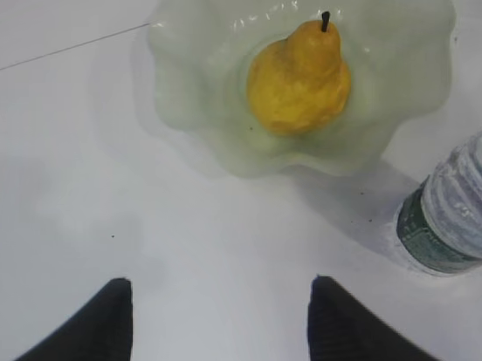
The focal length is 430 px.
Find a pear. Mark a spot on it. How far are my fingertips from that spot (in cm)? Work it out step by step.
Where the fingertips would meet: pixel (219, 308), depth: about 12.0 cm
Pear: pixel (299, 78), depth: about 28.4 cm
Ahead = object depth - fingertip depth = 28.4 - 12.0 = 16.4 cm
Right of the fingertips: about 5.5 cm
Down from the fingertips: about -10.9 cm
Total distance = sqrt(ahead^2 + right^2 + down^2) = sqrt(16.4^2 + 5.5^2 + (-10.9)^2) = 20.4 cm
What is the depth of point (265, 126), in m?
0.321
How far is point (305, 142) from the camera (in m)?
0.333
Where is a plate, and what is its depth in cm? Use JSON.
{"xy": [195, 87], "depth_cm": 34.8}
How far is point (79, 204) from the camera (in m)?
0.354
